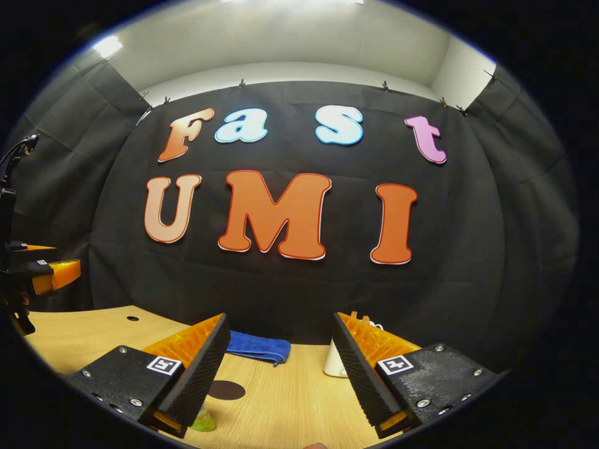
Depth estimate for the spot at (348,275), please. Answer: 566 millimetres
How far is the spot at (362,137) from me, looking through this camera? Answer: 660 millimetres
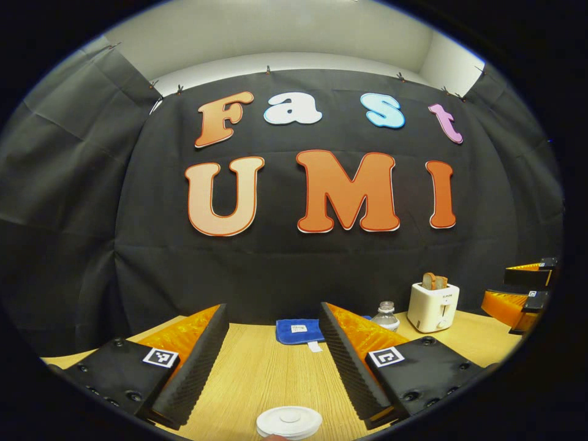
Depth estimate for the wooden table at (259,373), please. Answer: 316 millimetres
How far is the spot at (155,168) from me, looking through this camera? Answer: 626 millimetres
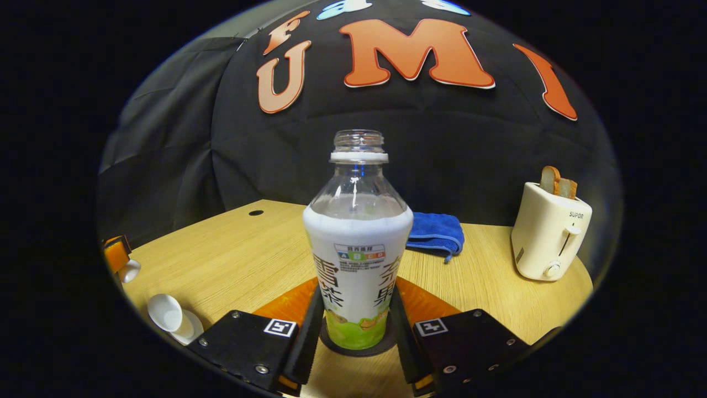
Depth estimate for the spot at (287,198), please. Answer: 567 millimetres
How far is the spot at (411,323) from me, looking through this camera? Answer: 69 millimetres
